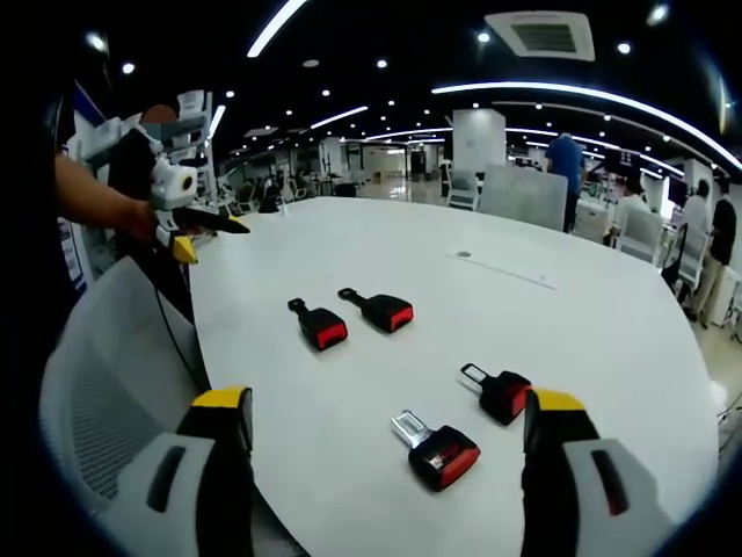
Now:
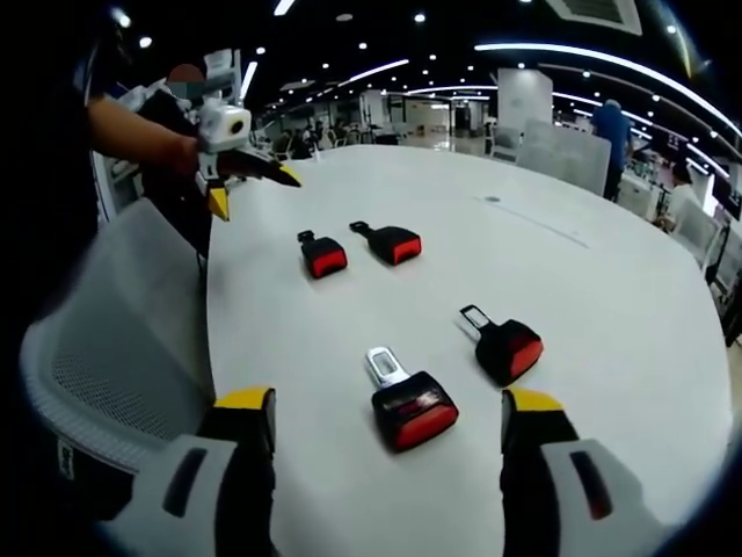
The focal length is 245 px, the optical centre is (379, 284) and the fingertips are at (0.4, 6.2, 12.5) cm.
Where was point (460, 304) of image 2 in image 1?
[459, 364]
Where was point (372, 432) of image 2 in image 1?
[413, 480]
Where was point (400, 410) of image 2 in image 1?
[437, 459]
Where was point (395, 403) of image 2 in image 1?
[431, 454]
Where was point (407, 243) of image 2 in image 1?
[401, 311]
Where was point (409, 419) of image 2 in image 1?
[445, 464]
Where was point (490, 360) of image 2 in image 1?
[494, 407]
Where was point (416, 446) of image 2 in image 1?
[452, 483]
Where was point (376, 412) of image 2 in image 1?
[413, 464]
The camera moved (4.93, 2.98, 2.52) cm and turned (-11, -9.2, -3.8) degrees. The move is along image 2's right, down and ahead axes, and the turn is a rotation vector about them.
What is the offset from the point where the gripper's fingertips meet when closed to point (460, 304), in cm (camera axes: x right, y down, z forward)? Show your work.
Same point in image 1: (459, 364)
Lens distortion: too large to triangulate
Depth by eye ≈ 25.0 cm
Right of the camera ≈ 8.6 cm
Down from the camera ≈ 2.2 cm
Offset = (right, down, depth) − fingertips = (8.6, 2.2, 25.0) − (0.4, 6.2, 12.5) = (8.2, -4.0, 12.5) cm
Would the fingertips close on that exact spot? no
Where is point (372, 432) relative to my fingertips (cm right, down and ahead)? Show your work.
Same point in image 1: (413, 480)
Lens distortion: too large to triangulate
Depth by eye ≈ 15.3 cm
Right of the camera ≈ -0.5 cm
Down from the camera ≈ 10.6 cm
Offset = (right, down, depth) − fingertips = (-0.5, 10.6, 15.3) − (0.4, 6.2, 12.5) = (-0.9, 4.4, 2.8) cm
Would the fingertips close on that exact spot? no
